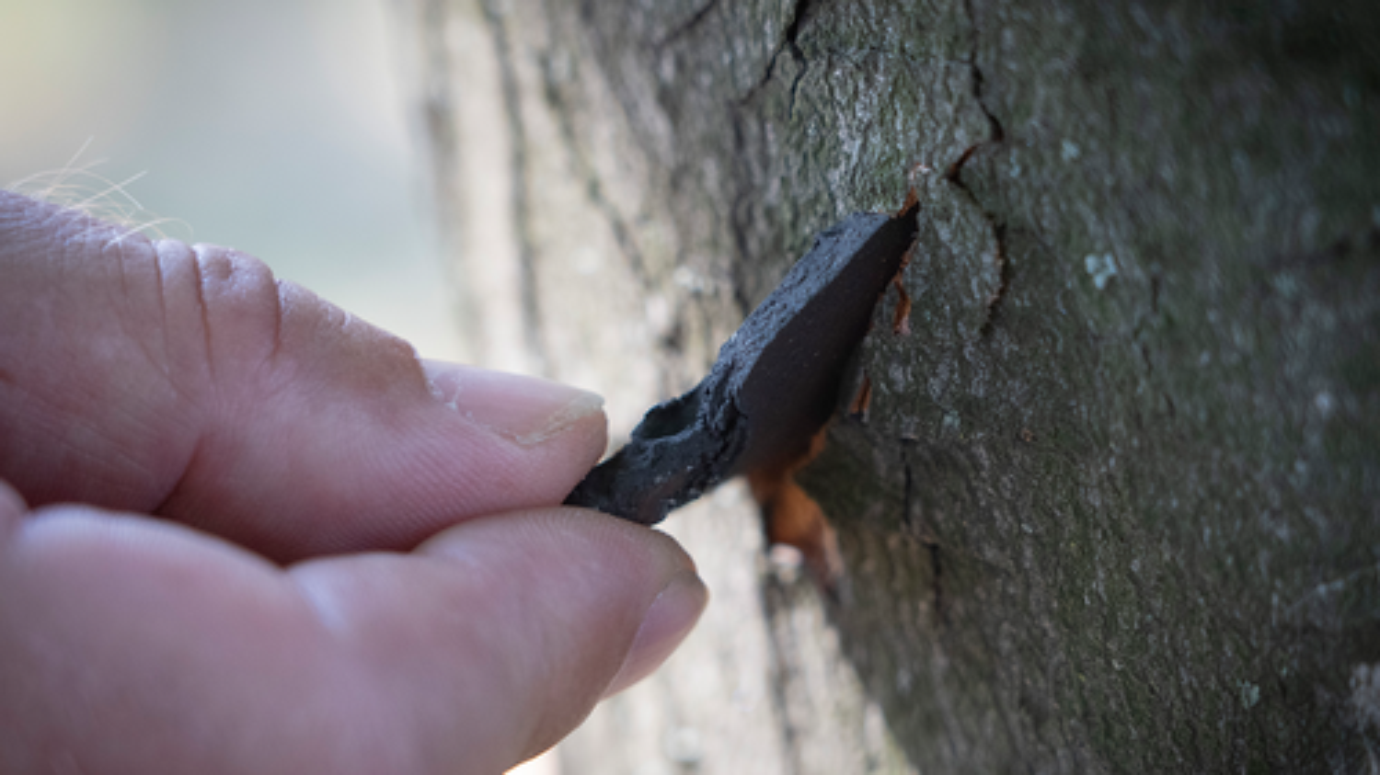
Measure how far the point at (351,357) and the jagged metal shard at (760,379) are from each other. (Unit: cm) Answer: approx. 3.2cm
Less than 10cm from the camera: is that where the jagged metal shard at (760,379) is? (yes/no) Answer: yes
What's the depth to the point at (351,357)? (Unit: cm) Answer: approx. 7.9cm
